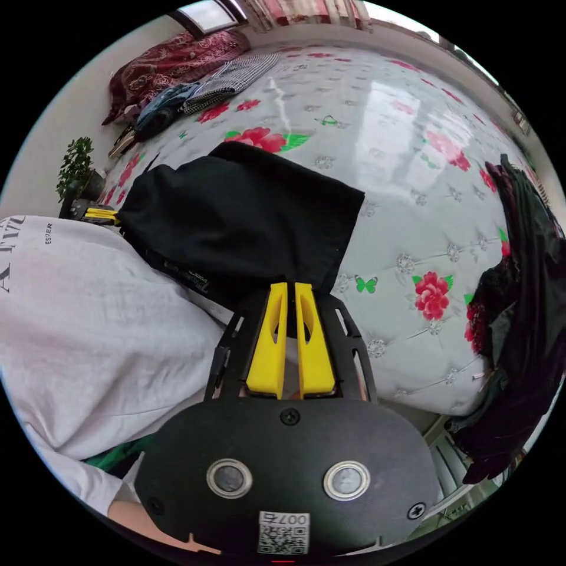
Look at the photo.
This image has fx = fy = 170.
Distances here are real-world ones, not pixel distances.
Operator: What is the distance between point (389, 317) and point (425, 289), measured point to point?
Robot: 7.9 cm.
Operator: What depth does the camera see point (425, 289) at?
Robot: 20.1 cm.
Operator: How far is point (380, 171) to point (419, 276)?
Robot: 19.2 cm.
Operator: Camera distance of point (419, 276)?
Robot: 20.4 cm.
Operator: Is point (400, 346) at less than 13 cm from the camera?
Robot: No.
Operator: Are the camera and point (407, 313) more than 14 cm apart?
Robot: Yes.
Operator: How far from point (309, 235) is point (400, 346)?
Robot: 21.6 cm.
